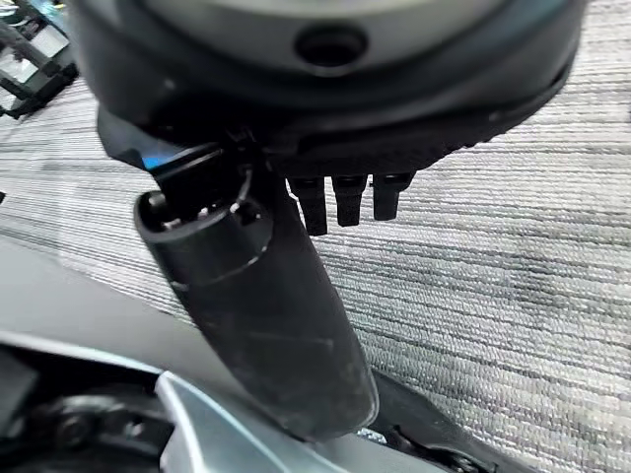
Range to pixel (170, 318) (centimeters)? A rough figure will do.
It's 9 cm away.
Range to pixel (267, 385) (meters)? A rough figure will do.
0.08 m, roughly.
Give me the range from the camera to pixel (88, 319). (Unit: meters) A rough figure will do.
Approximately 0.07 m.
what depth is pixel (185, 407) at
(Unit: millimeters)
Somewhere near 68 mm.
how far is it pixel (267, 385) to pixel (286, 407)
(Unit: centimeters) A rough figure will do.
Somewhere around 1 cm.
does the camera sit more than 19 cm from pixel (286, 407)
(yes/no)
No.
